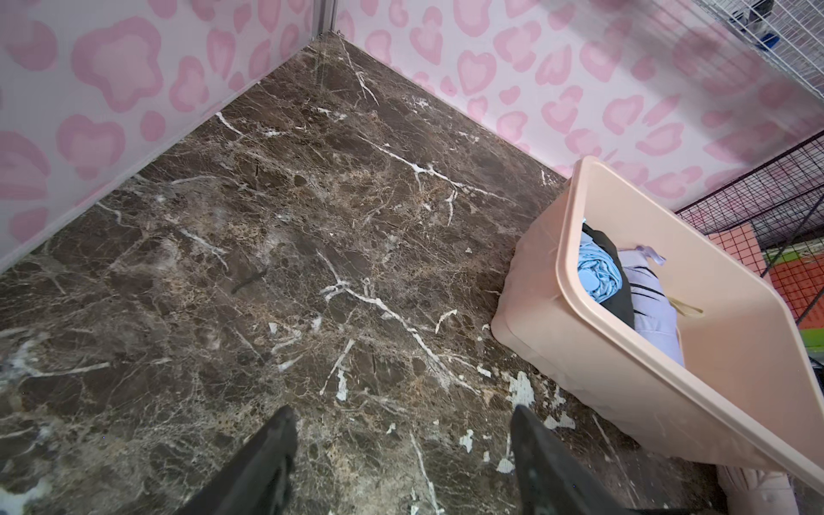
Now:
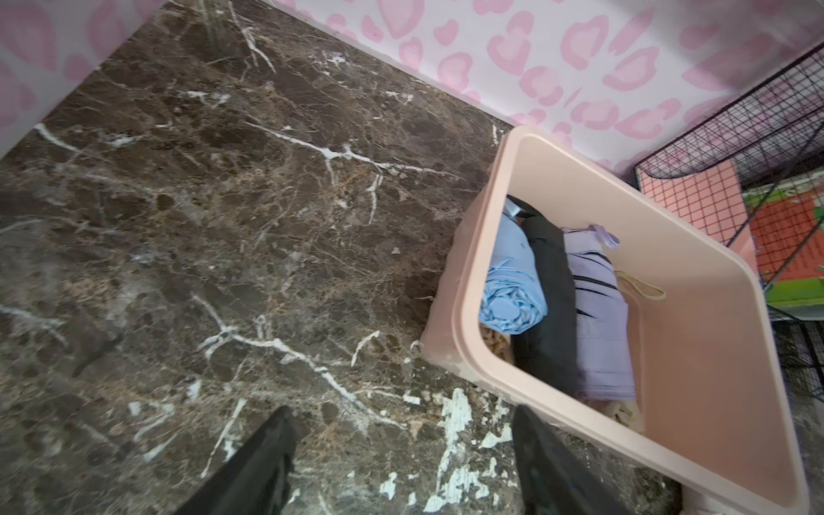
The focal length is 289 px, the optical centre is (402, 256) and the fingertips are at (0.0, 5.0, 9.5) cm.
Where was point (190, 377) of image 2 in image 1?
[313, 313]
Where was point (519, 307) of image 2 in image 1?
[599, 278]
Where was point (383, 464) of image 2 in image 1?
[462, 420]
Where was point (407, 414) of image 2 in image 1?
[480, 383]
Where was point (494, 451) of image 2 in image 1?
[555, 433]
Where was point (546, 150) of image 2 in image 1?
[610, 178]
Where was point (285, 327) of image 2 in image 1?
[385, 291]
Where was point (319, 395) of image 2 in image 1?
[410, 350]
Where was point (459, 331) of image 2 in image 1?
[565, 278]
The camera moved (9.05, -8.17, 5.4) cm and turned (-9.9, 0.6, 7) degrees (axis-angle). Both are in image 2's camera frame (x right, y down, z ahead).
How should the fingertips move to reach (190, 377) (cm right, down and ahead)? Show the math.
Match in image 1: (313, 313)
Lens distortion: small
With the camera's turn undone = (313, 313) rotated by (9.9, -0.6, -7) degrees = (316, 273)
Parallax in x = 316 − 190 = 126 px
Pixels from centre = 316 − 402 = -86 px
Depth = (focal length × move right − pixels from centre × move ahead) ÷ parallax = (289 × 9.05 − (-86) × 5.4) ÷ 126 = (2615.45 − (-464.4)) ÷ 126 = 3079.85 ÷ 126 = 24.4 cm
Right of the camera ≈ -17.9 cm
Down from the camera ≈ 9.5 cm
From the fingertips = (right, down, depth) − fingertips = (-17.9, 9.5, 24.4) − (0.0, 5.0, 9.5) = (-17.9, 4.5, 14.9) cm
Would closing now pinch that exact spot? no
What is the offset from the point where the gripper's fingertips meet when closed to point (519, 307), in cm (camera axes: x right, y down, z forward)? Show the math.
Match in image 1: (599, 278)
Lens distortion: small
With the camera's turn undone = (599, 278) rotated by (9.9, -0.6, -7) degrees = (594, 204)
Parallax in y = 204 − 307 = -103 px
Pixels from centre = 204 − 256 = -52 px
Depth = (focal length × move down − pixels from centre × move ahead) ÷ parallax = (289 × (-8.17) − (-52) × 5.4) ÷ (-103) = (-2361.13 − (-280.8)) ÷ (-103) = -2080.33 ÷ (-103) = 20.2 cm
Right of the camera ≈ 8.2 cm
Down from the camera ≈ 3.3 cm
From the fingertips = (right, down, depth) − fingertips = (8.2, 3.3, 20.2) − (0.0, 5.0, 9.5) = (8.2, -1.7, 10.7) cm
Would closing now pinch that exact spot? no
